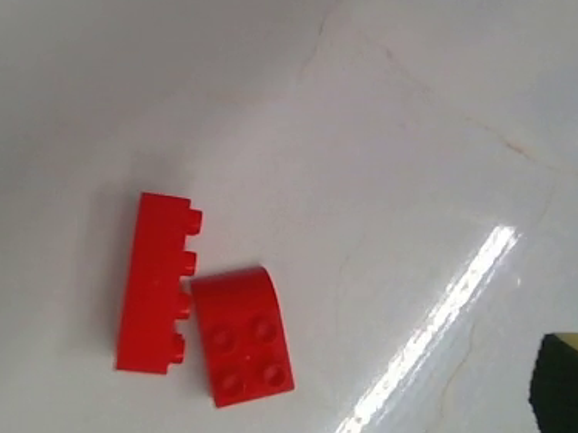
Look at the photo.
> Holding the gripper in place, does the long red brick at 156,282 have to shift left to align with it horizontally?
No
> Would the gripper fingertips undershoot the long red brick at 156,282 given a forward move of 6.6 inches?
No
> Is the Euclidean distance from the gripper fingertips to the squarer red brick at 241,336 at most 10 inches?
Yes
